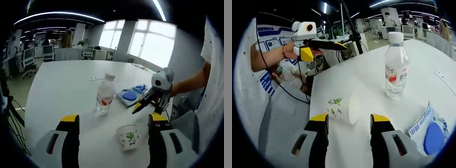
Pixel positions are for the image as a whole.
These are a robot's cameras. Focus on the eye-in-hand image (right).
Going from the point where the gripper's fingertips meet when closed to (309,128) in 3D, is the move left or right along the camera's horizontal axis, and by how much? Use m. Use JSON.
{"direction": "left", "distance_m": 0.053}

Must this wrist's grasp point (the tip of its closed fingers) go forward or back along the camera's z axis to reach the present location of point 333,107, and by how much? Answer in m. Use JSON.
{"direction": "forward", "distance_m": 0.044}

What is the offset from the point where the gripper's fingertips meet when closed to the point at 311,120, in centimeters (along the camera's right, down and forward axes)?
(-5.8, -0.5, -5.1)

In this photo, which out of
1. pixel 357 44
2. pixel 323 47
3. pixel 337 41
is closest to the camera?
pixel 323 47

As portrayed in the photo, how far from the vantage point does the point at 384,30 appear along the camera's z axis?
2.807m

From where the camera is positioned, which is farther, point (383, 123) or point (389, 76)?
point (389, 76)

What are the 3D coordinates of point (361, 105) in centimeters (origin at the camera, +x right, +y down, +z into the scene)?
(4.1, 7.1, 21.2)

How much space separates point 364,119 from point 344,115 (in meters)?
0.060

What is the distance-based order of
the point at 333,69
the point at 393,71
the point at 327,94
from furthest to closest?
1. the point at 333,69
2. the point at 327,94
3. the point at 393,71

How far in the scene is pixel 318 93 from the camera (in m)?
0.321

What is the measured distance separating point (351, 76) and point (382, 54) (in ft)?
0.882

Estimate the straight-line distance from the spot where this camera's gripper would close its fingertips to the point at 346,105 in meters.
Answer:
0.031

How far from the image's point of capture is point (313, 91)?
1.142 ft

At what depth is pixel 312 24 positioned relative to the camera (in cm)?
16.2

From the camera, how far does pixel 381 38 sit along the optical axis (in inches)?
138.52

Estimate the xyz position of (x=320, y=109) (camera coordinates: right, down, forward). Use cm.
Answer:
(-10.5, 10.4, 24.8)

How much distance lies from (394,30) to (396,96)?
12.071 ft

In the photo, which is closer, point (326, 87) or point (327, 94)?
point (327, 94)

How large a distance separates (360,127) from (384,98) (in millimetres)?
110

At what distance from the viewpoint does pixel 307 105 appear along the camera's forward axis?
284 mm

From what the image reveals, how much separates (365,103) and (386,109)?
67 mm

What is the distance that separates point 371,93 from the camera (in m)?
0.229

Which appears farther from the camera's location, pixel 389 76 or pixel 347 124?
pixel 347 124

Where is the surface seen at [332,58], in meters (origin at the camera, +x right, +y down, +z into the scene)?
(-0.366, -0.536, 1.637)

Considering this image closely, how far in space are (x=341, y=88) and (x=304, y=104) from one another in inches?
7.25

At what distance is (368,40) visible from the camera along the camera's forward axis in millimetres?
3923

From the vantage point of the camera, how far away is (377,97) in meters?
0.213
